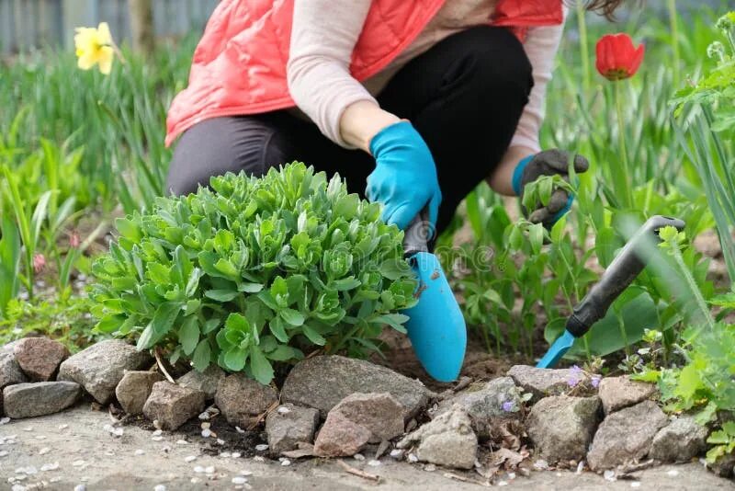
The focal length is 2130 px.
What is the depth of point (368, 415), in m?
2.313
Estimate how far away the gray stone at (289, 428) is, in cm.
231.4
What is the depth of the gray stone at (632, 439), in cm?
226.5
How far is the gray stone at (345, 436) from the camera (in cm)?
228.4
